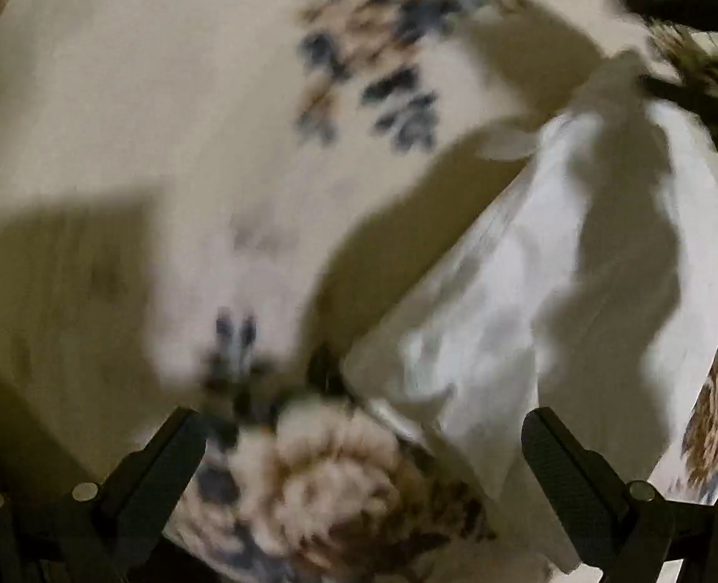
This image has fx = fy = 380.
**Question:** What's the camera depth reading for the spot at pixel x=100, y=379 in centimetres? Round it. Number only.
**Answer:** 15

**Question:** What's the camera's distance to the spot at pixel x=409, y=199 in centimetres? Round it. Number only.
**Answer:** 18

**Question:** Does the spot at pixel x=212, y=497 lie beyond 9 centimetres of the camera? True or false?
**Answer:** true

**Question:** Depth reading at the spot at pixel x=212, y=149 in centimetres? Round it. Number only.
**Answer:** 16

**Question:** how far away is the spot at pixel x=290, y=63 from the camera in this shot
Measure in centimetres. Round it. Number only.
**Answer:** 16

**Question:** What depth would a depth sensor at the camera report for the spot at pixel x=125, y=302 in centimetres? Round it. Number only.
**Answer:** 15

